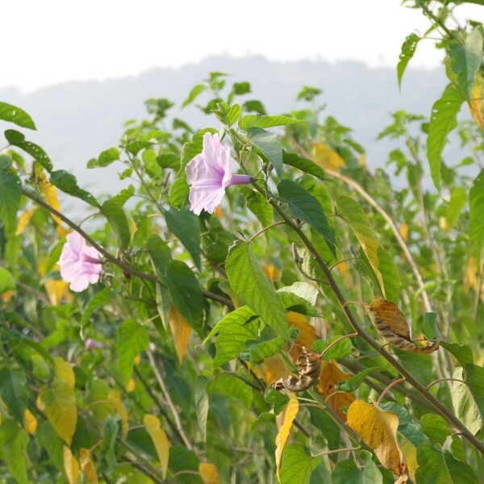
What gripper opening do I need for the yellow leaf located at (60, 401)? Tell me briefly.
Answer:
Just about 0.06 m.
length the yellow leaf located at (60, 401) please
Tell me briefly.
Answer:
Looks like 0.14 m.
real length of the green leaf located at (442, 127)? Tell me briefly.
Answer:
Estimated 0.13 m.
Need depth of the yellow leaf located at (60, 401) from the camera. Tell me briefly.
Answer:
About 2.16 m from the camera.
